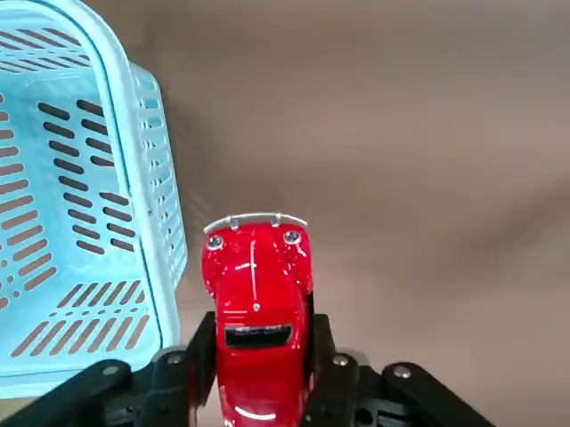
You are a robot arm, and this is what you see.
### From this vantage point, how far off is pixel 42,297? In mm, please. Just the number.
414

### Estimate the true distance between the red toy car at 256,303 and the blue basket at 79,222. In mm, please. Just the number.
415

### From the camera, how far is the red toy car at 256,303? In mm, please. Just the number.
127

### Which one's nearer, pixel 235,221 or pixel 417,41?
pixel 235,221

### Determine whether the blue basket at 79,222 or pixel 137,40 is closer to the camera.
pixel 137,40

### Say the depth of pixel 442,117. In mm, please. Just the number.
411

